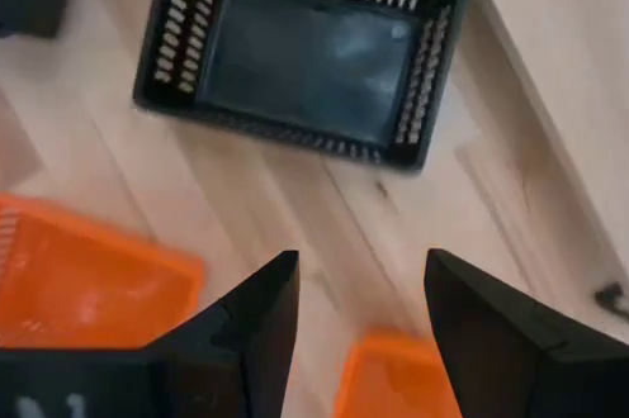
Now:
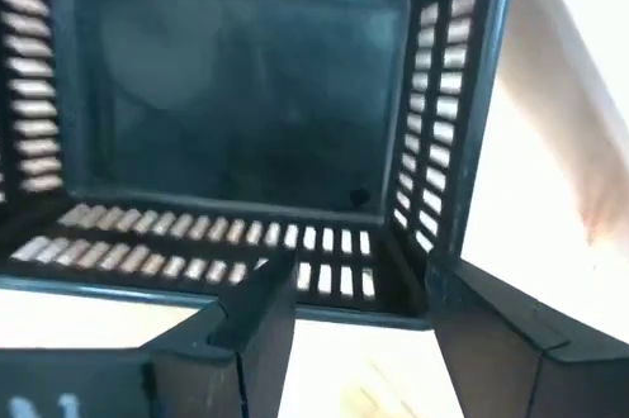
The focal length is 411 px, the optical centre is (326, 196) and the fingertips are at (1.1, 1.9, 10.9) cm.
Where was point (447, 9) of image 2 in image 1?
[435, 26]
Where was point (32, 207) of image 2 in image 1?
[178, 98]
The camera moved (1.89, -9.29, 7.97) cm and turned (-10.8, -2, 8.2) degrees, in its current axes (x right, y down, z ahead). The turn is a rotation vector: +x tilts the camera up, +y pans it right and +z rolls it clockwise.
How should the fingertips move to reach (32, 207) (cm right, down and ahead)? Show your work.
Match in image 1: (178, 98)
Lens distortion: small
With the camera's turn undone = (178, 98) rotated by (10.8, 2, -8.2) degrees = (167, 36)
Parallax in y = 36 - 207 = -171 px
Pixels from centre = 36 - 196 = -160 px
Depth = (focal length × move down - pixels from centre × move ahead) / parallax = (411 × (-9.29) - (-160) × 7.97) / (-171) = (-3818.19 - (-1275.2)) / (-171) = -2542.99 / (-171) = 14.9 cm
Right of the camera = (x - centre x) × depth / focal length = (32 - 326) × 14.9 / 411 = -10.7 cm
Down from the camera = (y - centre y) × depth / focal length = (207 - 196) × 14.9 / 411 = 0.4 cm
From the fingertips = (right, down, depth) - fingertips = (-10.7, 0.4, 14.9) - (1.1, 1.9, 10.9) = (-11.8, -1.5, 4.0) cm
Is that point where the fingertips would close? no
